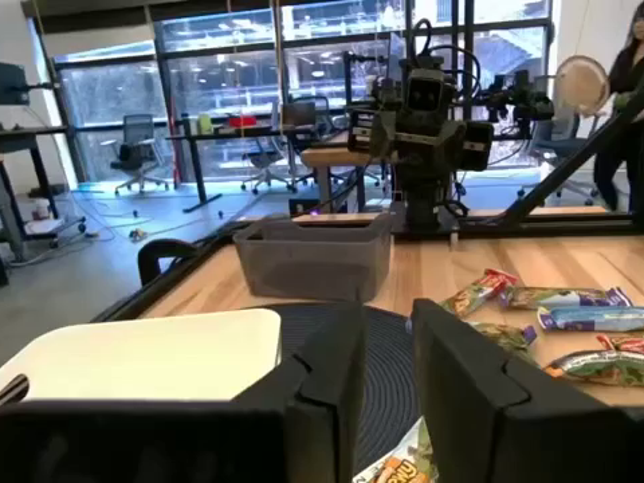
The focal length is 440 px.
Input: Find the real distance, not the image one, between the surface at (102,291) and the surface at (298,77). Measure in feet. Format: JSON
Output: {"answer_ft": 8.7}
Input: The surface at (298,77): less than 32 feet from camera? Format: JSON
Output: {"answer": true}
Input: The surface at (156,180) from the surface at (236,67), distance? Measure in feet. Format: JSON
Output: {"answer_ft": 4.9}
